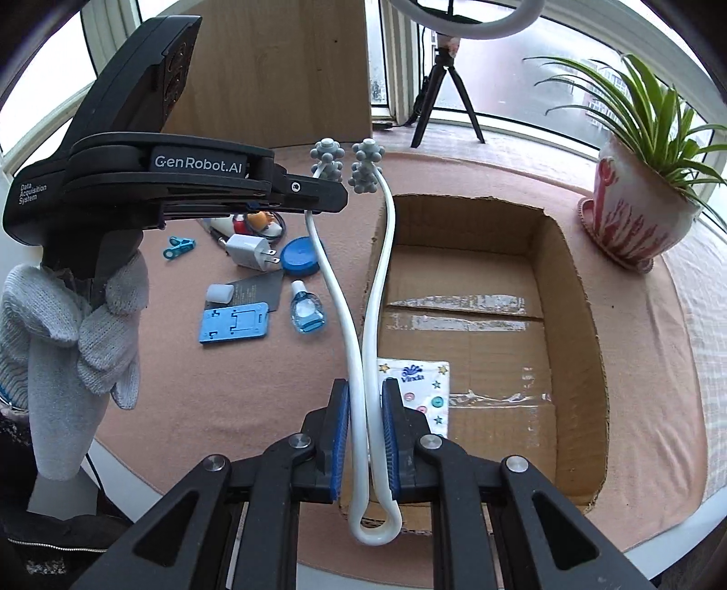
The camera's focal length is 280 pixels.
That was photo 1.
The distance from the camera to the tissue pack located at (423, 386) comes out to 17.1 centimeters.
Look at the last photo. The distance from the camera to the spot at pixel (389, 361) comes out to 18.3 centimeters.
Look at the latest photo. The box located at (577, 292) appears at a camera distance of 17.4 centimeters.
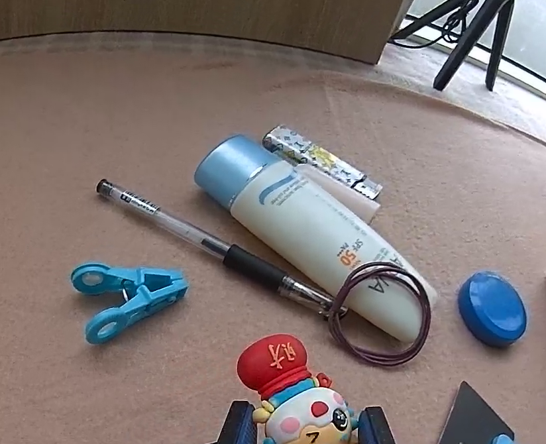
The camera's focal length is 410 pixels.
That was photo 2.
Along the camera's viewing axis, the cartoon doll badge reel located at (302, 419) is 10.4 centimeters out.
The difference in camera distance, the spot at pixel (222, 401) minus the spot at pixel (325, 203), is -4.9 centimeters.
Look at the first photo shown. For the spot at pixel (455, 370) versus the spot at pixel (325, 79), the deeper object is the spot at pixel (325, 79).
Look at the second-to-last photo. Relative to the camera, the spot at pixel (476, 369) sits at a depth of 20.5 centimeters.
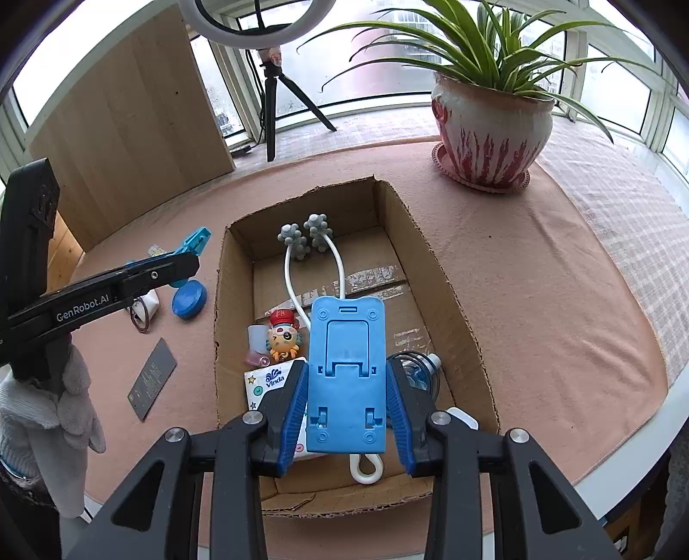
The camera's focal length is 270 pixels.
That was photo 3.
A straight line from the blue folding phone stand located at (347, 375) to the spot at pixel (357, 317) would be 2.7 centimeters long.
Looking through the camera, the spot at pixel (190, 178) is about 42.7 centimeters away.
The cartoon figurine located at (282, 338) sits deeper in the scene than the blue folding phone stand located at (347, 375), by 9.7 centimeters.
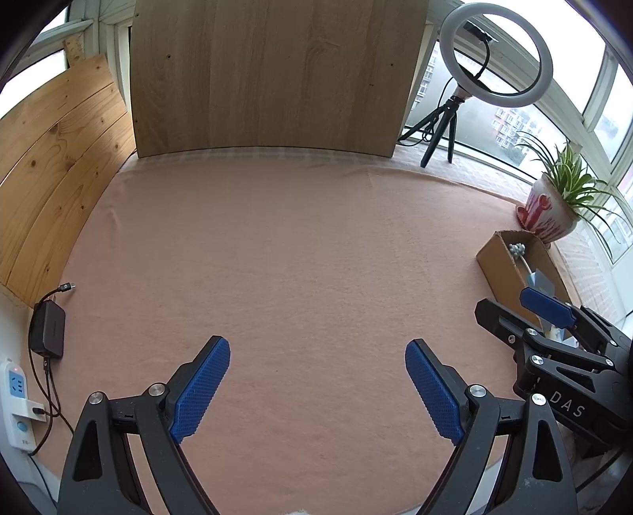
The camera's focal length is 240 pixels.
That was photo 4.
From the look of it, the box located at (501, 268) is 29.1 centimeters from the camera.
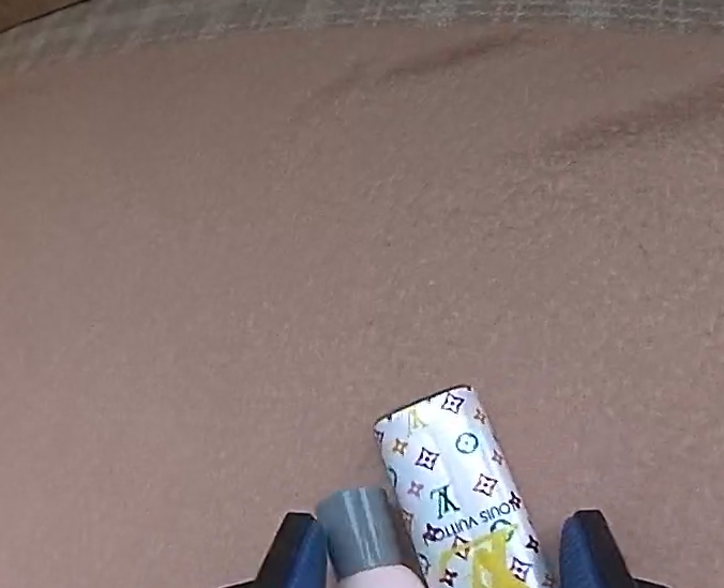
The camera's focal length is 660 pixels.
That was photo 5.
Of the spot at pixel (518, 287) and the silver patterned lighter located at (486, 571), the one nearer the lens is the silver patterned lighter located at (486, 571).
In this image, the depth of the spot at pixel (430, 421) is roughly 12.1 centimeters.
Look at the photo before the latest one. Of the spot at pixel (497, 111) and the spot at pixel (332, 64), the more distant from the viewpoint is the spot at pixel (497, 111).
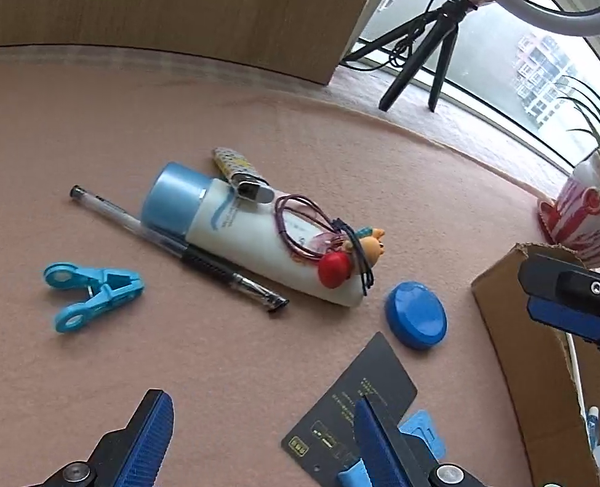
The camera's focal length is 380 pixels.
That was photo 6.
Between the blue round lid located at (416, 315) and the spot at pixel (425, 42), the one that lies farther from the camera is the spot at pixel (425, 42).
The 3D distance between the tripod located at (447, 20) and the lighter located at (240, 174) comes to 38.4 centimeters.
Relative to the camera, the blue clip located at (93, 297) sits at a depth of 16.6 centimeters.
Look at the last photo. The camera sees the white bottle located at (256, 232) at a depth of 21.0 centimeters.
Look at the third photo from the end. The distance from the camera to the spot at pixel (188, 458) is 15.0 centimeters.
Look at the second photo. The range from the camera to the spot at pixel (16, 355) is 14.7 centimeters.
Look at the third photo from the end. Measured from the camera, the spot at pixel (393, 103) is 38.3 centimeters away.
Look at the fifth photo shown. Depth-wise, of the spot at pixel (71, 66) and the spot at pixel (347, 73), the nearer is the spot at pixel (347, 73).
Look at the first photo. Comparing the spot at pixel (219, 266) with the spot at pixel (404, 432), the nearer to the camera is the spot at pixel (404, 432).
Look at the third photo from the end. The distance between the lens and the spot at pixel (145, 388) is 17.7 centimeters.
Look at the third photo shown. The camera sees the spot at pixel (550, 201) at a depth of 27.1 centimeters.
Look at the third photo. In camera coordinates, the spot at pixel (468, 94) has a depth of 18.9 centimeters.
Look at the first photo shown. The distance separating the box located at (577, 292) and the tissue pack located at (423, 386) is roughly 14.4 centimeters.
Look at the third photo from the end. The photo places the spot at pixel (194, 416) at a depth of 6.7 centimeters.
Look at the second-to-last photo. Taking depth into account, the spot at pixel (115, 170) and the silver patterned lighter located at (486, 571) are 19.1 centimeters apart.
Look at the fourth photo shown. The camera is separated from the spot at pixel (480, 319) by 13.6 centimeters.
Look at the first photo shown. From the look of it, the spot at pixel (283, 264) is 27.1 centimeters from the camera.
